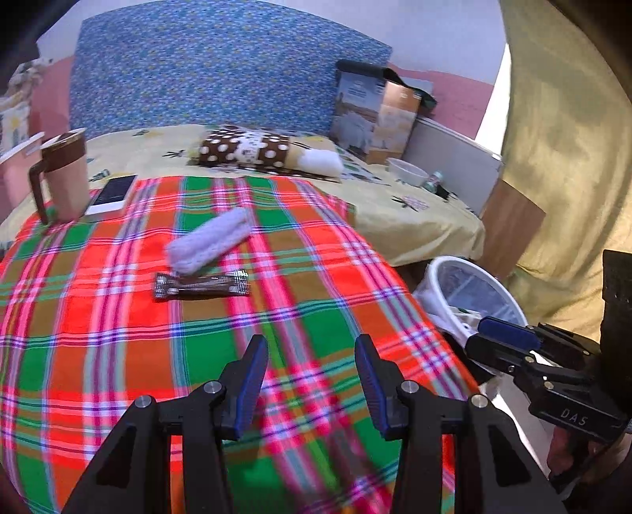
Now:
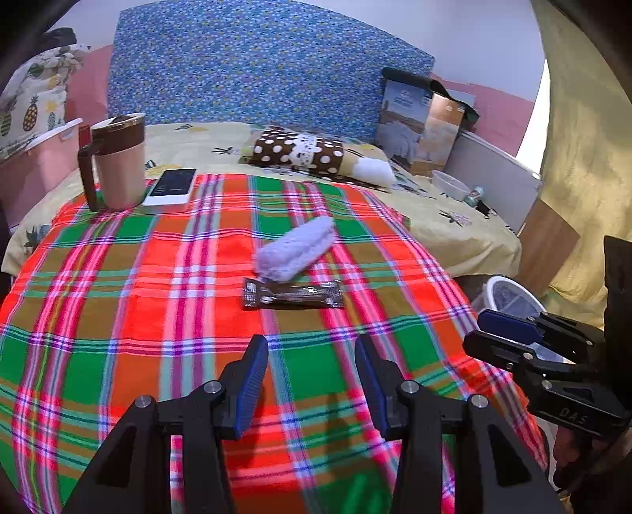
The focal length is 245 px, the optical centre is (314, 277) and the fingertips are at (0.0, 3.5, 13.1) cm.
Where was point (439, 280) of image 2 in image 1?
[366, 263]
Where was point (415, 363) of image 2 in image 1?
[324, 348]
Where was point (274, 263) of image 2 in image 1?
[181, 257]
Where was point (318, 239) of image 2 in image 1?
[230, 230]
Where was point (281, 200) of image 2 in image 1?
[208, 197]
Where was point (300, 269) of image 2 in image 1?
[208, 260]
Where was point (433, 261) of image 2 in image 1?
[362, 243]
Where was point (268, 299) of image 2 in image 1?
[174, 291]
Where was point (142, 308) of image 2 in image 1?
[76, 307]
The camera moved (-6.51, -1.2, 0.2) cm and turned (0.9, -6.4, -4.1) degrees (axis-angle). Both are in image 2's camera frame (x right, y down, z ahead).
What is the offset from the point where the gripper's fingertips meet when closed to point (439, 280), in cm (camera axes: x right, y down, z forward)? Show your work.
In image 1: (366, 263)
Lens distortion: too large to triangulate
Depth ≈ 29.6 cm
Right of the camera ≈ 16.8 cm
Down from the camera ≈ 0.4 cm
From the fingertips = (right, down, depth) - fingertips = (16.8, 0.4, 29.6) - (0.0, 3.5, 13.1) = (16.8, -3.1, 16.5) cm
Between the fingers? no
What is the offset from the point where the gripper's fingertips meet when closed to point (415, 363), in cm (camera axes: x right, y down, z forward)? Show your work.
In image 1: (324, 348)
Lens distortion: too large to triangulate
Depth ≈ 19.9 cm
Right of the camera ≈ 9.3 cm
Down from the camera ≈ 7.8 cm
From the fingertips = (right, down, depth) - fingertips = (9.3, 7.8, 19.9) - (0.0, 3.5, 13.1) = (9.3, 4.3, 6.8) cm
Between the fingers? no
